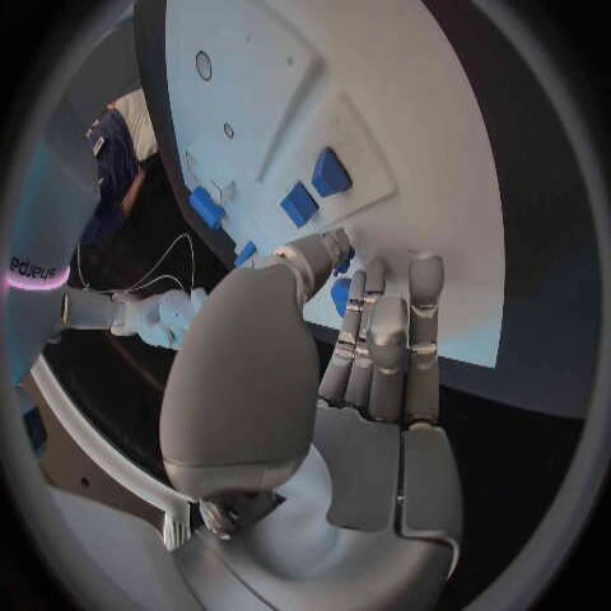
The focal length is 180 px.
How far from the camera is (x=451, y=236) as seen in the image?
0.078m

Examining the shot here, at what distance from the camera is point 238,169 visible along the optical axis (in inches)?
6.14

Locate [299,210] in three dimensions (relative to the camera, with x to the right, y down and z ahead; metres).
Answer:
(-0.006, -0.055, 0.118)

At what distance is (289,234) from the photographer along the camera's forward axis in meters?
0.193

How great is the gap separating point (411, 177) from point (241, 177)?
0.554ft

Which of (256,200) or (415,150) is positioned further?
(256,200)

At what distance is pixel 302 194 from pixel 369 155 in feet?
0.184

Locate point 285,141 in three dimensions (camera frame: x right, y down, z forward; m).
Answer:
(-0.015, -0.093, 0.102)

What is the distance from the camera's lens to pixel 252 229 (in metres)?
0.252

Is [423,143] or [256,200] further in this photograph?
[256,200]

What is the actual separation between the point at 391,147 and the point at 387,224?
0.149 feet

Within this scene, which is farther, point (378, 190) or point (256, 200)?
point (256, 200)

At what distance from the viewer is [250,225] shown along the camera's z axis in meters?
0.248

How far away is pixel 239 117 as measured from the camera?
99mm

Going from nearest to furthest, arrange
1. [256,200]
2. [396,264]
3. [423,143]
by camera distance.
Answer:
[423,143]
[396,264]
[256,200]

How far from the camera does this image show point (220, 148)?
0.143 meters

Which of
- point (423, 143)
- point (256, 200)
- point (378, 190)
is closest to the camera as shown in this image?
point (423, 143)

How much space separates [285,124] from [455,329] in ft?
0.607

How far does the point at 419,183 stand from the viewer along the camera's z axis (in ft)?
0.234

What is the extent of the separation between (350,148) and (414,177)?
3.5 centimetres

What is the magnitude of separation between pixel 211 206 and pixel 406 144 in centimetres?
28.3

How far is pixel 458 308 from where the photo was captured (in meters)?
0.107

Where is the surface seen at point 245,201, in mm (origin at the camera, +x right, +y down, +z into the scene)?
(-81, -109, 203)
